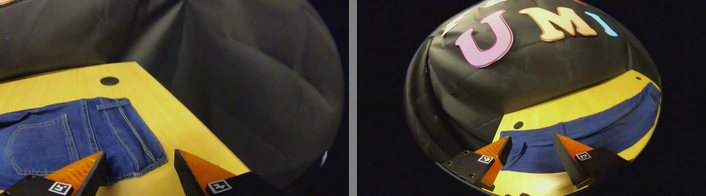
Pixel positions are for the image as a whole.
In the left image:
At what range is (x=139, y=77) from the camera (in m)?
0.38

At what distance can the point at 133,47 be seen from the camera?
502 mm

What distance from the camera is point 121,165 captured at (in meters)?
0.14

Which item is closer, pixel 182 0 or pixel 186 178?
pixel 186 178

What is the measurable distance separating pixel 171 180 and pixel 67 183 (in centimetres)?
13.5

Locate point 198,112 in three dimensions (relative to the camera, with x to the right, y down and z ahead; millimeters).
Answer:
(132, 88, 720)

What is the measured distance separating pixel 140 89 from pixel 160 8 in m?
0.43

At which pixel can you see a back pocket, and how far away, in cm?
(39, 147), 10.8 cm

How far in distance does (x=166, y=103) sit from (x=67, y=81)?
0.26 m

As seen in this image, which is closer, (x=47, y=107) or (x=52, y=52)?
(x=47, y=107)

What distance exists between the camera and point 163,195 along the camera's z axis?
133 millimetres

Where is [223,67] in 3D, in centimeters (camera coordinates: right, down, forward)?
(22.1, -14.9, 55.9)

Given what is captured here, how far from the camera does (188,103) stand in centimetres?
73.8

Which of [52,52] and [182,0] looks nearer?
[52,52]

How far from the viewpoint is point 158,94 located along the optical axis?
327 millimetres

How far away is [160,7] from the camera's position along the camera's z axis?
0.46 m

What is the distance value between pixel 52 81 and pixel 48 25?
0.19 metres

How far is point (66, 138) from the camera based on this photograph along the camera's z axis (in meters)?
0.14
